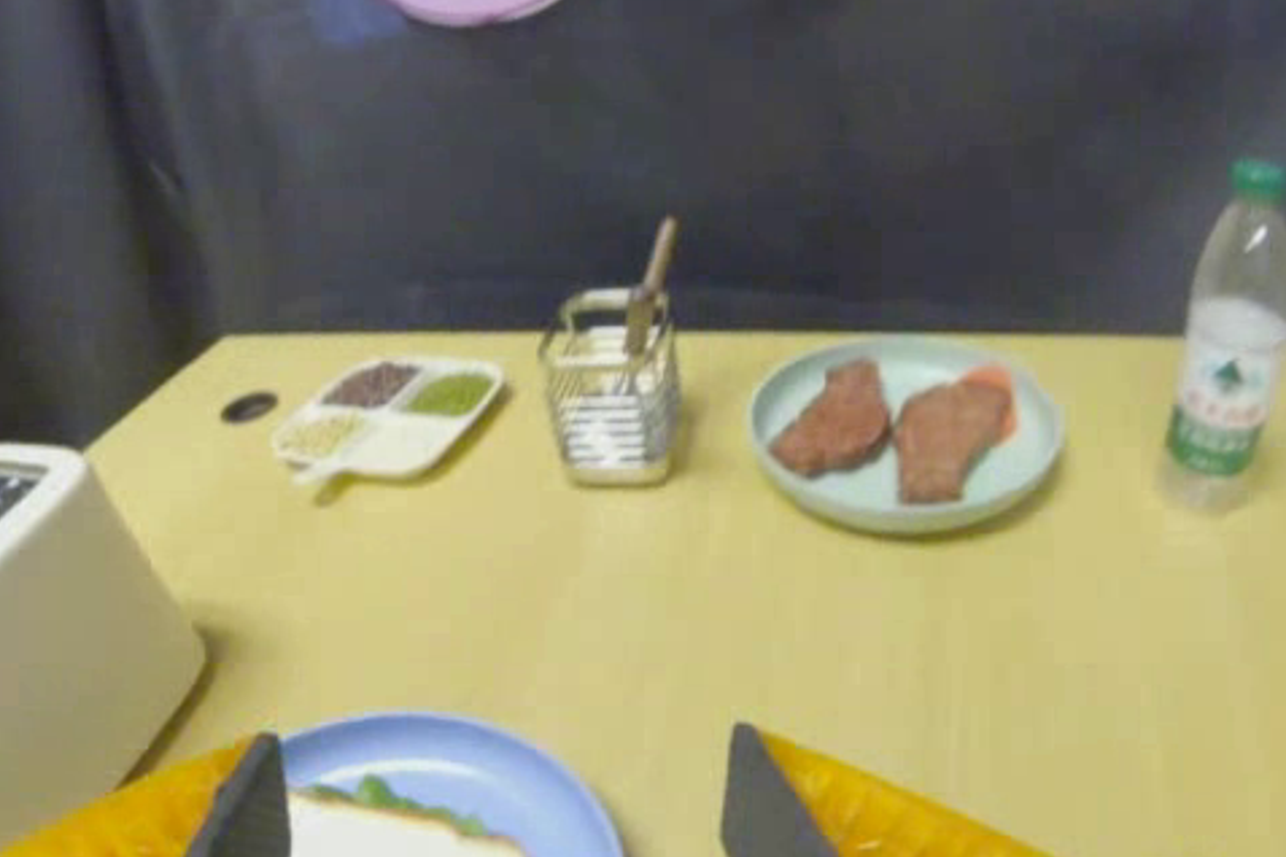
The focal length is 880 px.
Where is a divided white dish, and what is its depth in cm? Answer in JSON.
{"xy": [386, 416], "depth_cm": 65.9}
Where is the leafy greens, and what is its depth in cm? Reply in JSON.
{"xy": [386, 804], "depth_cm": 34.1}
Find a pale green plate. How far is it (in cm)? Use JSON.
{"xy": [909, 440], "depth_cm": 51.1}
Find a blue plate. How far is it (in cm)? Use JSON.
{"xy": [580, 839], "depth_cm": 31.5}
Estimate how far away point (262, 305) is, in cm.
102.8
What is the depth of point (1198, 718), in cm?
29.5
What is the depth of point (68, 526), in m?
0.36
